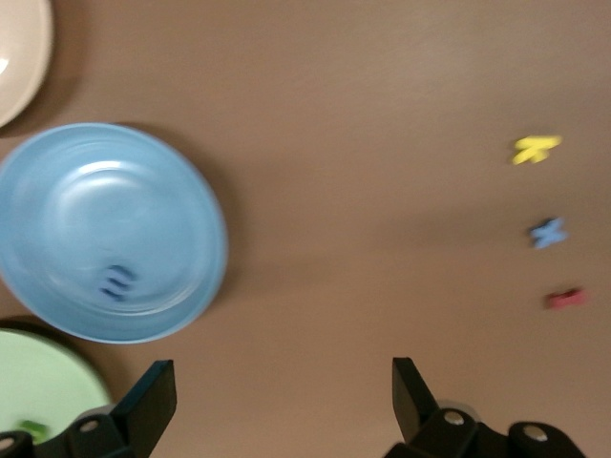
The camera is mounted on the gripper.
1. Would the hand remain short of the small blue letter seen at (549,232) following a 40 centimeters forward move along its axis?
no
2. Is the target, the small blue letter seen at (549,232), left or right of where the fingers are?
It's right for the small blue letter seen at (549,232).
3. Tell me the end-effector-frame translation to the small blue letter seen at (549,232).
The hand-frame displacement from the fingertips to the small blue letter seen at (549,232) is 24.4 centimeters to the right, 3.6 centimeters up and 18.9 centimeters forward.
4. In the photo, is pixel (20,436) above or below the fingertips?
In the photo, pixel (20,436) is below the fingertips.
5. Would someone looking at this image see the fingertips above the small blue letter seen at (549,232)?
No.
